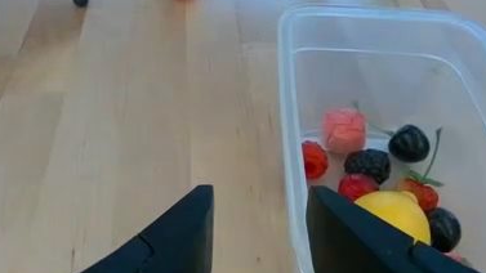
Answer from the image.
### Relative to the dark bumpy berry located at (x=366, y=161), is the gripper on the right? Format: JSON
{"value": false}

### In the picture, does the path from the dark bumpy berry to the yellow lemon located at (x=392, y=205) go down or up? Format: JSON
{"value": "down"}

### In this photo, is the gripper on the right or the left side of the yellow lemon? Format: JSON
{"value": "left"}

